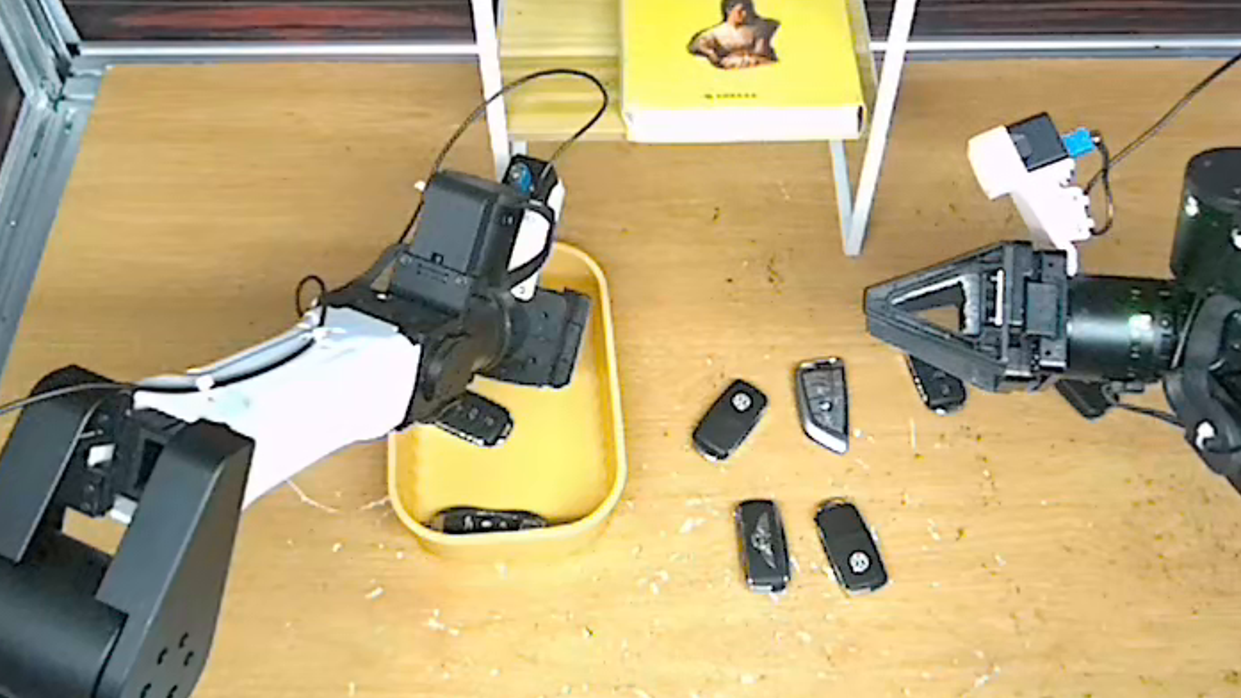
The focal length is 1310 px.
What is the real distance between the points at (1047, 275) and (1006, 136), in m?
0.093
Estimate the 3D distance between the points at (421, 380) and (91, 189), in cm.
57.7
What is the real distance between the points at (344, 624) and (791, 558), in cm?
31.4
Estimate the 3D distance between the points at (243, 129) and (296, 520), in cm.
39.9
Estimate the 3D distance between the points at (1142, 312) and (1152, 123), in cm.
10.9
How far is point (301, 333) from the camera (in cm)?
65.3
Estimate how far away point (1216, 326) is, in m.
0.634
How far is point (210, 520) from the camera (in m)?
0.498
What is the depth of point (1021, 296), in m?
0.657
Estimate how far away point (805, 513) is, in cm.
94.3
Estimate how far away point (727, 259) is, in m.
1.088
